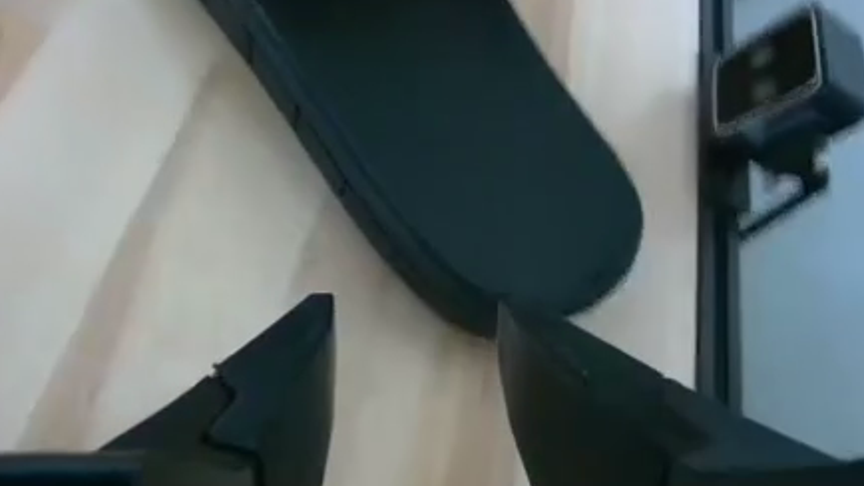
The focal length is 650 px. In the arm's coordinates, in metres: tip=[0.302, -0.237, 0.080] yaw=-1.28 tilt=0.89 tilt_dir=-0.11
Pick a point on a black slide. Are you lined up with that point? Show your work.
Black slide: at (351, 44)
Going straight down, the gripper lands at: (276, 391)
Gap right in the picture ≈ 0.010 m
Gap up in the picture ≈ 0.099 m
Picture right, in the arm's axes = (cos(yaw), sin(yaw)) = (cos(-1.28), sin(-1.28)) = (0.287, -0.958)
Picture up, in the arm's axes = (-sin(yaw), cos(yaw)) = (0.958, 0.287)
Move = gap right × picture right + gap up × picture up = 0.010 × (0.287, -0.958) + 0.099 × (0.958, 0.287) = (0.098, 0.019) m
New position = tip + move = (0.302, -0.237) + (0.098, 0.019) = (0.400, -0.218) m
Distance to move = √(0.098² + 0.019²) = 0.100 m
Lined up (within 0.02 m)? 0.100 ≥ 0.02, so no
